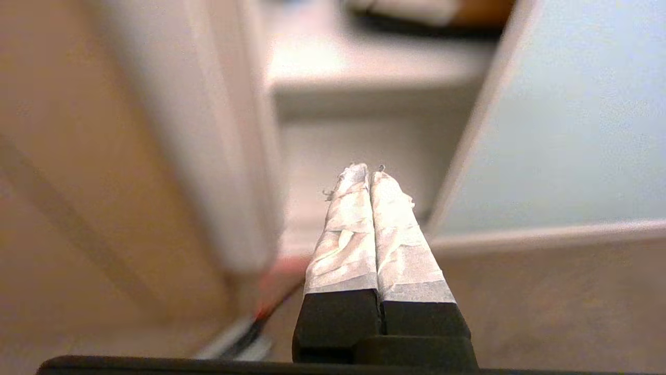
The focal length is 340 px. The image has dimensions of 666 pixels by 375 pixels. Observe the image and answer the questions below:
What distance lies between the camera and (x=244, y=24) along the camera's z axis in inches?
19.50

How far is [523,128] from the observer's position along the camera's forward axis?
65.3cm

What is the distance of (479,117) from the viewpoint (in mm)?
612

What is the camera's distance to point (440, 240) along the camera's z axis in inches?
37.28

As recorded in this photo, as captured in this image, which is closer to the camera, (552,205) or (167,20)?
(167,20)

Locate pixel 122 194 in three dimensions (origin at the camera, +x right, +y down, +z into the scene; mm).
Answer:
(-284, 3, 460)

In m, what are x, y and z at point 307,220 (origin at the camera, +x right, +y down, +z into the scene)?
(-0.071, 0.080, 0.984)

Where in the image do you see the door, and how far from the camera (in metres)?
(567, 119), 0.649 metres

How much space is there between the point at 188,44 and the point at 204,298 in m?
0.523

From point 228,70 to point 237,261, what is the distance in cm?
51.0

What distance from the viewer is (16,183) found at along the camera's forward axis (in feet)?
1.415

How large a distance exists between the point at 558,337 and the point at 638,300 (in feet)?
0.988

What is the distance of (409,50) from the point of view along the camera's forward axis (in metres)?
0.695

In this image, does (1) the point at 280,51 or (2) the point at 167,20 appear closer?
(2) the point at 167,20

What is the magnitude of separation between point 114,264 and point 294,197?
1.722 feet

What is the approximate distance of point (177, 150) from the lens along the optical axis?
0.544 metres

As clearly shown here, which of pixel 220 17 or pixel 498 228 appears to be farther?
pixel 498 228

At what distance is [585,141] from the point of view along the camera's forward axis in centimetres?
69.7
